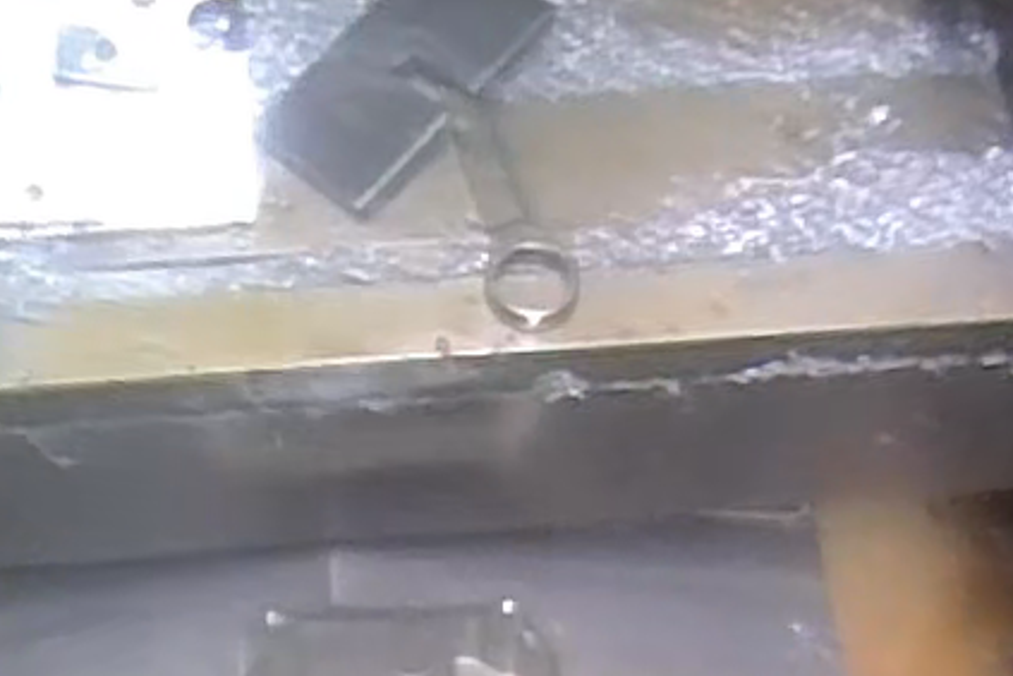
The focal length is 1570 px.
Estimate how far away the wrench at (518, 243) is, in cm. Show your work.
Opposite edges: (433, 68), (529, 335)
Actual size parallel to the image plane: about 14.6 cm
Size in pixels = sqrt((529 - 433)^2 + (335 - 68)^2) = 284 px
Distance = focal length * actual size / size in pixels = 1570 * 14.6 / 284 = 80.7 cm
